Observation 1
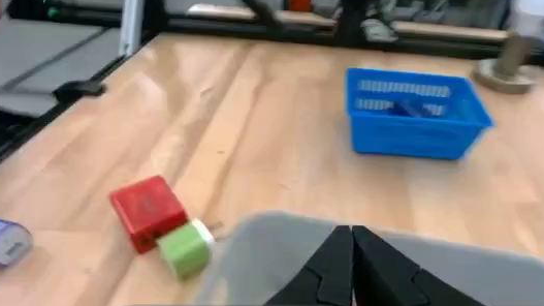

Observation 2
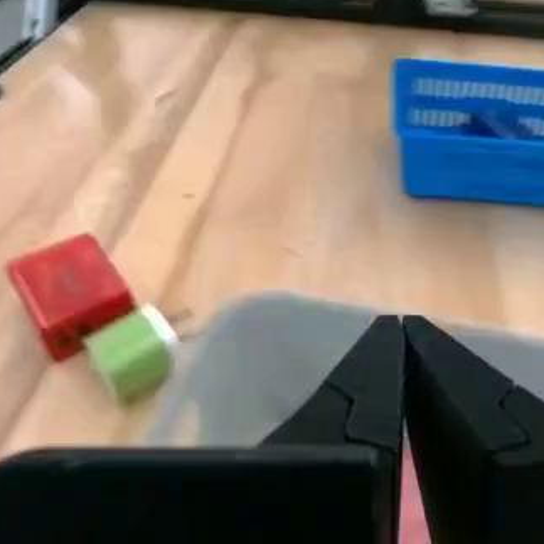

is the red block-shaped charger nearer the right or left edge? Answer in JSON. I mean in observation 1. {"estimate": "left"}
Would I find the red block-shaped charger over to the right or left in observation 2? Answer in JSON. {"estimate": "left"}
